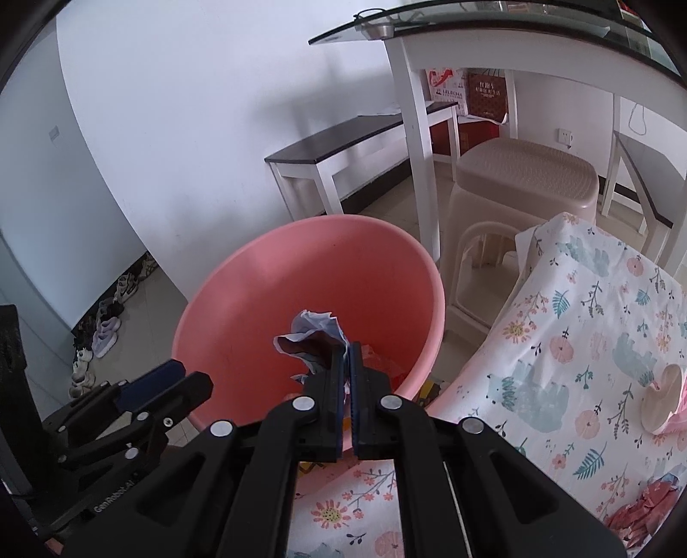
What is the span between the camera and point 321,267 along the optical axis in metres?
0.286

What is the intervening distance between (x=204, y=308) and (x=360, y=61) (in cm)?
127.0

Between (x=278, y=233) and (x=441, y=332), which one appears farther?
(x=278, y=233)

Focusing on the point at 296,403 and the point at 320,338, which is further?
the point at 320,338

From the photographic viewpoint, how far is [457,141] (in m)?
1.115

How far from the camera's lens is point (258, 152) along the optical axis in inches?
32.49

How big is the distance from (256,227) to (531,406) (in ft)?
3.208

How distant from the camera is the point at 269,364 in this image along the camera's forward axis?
304 millimetres

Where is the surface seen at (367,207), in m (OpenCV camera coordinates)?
(0.116, -0.388, 1.318)

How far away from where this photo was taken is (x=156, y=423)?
0.291 feet

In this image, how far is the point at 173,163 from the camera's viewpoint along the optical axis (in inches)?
25.16

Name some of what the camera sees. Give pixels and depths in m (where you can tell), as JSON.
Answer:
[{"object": "beige plastic stool", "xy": [515, 184], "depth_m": 0.321}, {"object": "floral cloth", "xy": [579, 343]}]

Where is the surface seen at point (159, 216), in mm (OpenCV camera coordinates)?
(-591, -212, 678)

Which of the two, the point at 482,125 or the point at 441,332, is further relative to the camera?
the point at 482,125

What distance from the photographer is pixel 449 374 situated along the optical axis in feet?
1.991

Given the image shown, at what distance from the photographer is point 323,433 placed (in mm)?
70

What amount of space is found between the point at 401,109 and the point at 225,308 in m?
0.494

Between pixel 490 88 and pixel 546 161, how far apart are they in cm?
107.5
